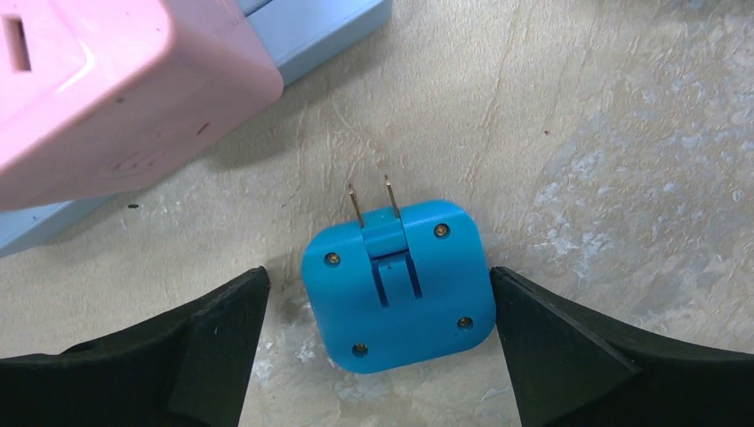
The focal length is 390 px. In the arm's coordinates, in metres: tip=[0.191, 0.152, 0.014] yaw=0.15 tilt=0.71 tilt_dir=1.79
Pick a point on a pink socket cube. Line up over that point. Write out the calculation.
Pink socket cube: pixel (134, 76)
Going straight down, the gripper lands at: (379, 287)
Error right in the picture ~ -0.032 m
Error up in the picture ~ 0.057 m
Picture right, in the arm's axes = (cos(yaw), sin(yaw)) = (cos(0.15), sin(0.15)) = (0.989, 0.149)
Picture up, in the arm's axes = (-sin(yaw), cos(yaw)) = (-0.149, 0.989)
Move = error right * picture right + error up * picture up = -0.032 * (0.989, 0.149) + 0.057 * (-0.149, 0.989) = (-0.040, 0.052) m
Goal = tip + move = (0.191, 0.152) + (-0.040, 0.052) = (0.151, 0.204) m
Distance to move = sqrt((-0.040)**2 + 0.052**2) = 0.066 m
Lined up before moving (within 0.02 m)? 0.066 >= 0.02, so no
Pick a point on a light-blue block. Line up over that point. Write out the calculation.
Light-blue block: pixel (307, 28)
Going straight down, the gripper lands at: (379, 287)
Error right in the picture ~ -0.019 m
Error up in the picture ~ 0.085 m
Picture right, in the arm's axes = (cos(yaw), sin(yaw)) = (cos(0.15), sin(0.15)) = (0.989, 0.149)
Picture up, in the arm's axes = (-sin(yaw), cos(yaw)) = (-0.149, 0.989)
Move = error right * picture right + error up * picture up = -0.019 * (0.989, 0.149) + 0.085 * (-0.149, 0.989) = (-0.031, 0.081) m
Goal = tip + move = (0.191, 0.152) + (-0.031, 0.081) = (0.160, 0.233) m
Distance to move = sqrt((-0.031)**2 + 0.081**2) = 0.087 m
Lined up before moving (within 0.02 m)? 0.087 >= 0.02, so no
